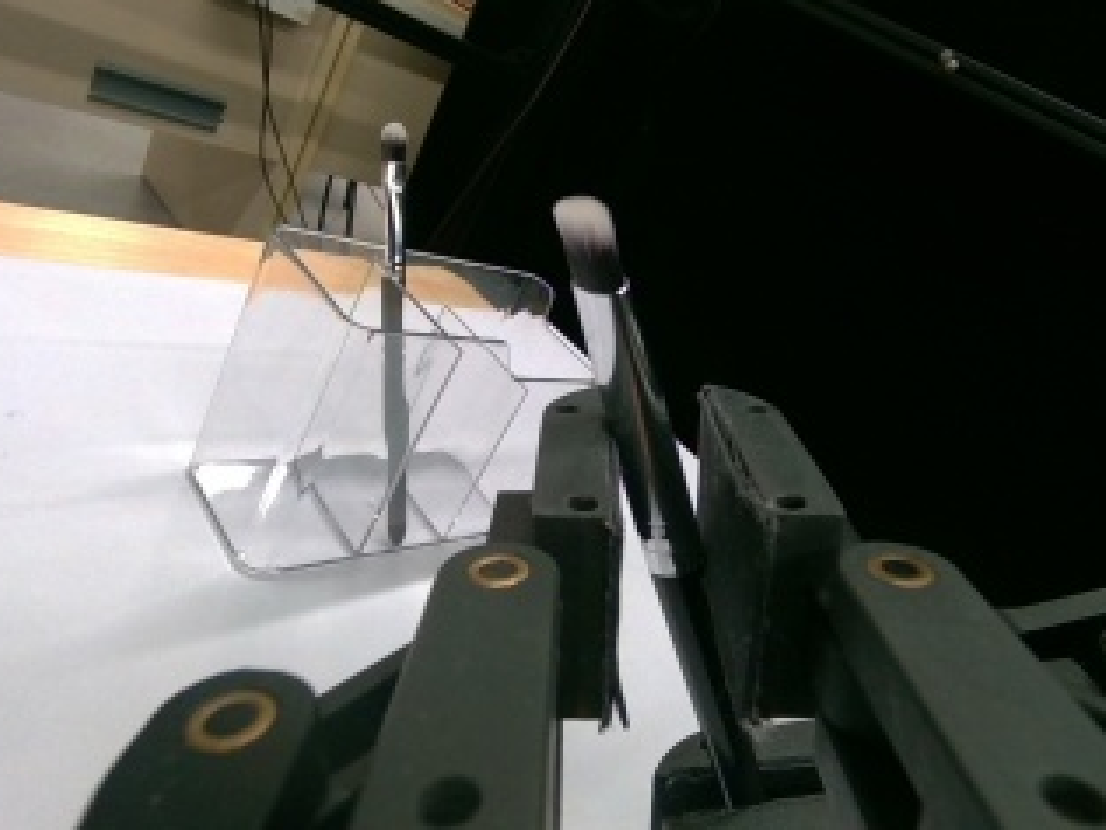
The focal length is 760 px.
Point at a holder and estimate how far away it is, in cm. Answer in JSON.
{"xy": [379, 400], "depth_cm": 23.5}
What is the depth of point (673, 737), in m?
0.286
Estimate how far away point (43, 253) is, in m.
0.374
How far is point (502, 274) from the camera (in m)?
0.319
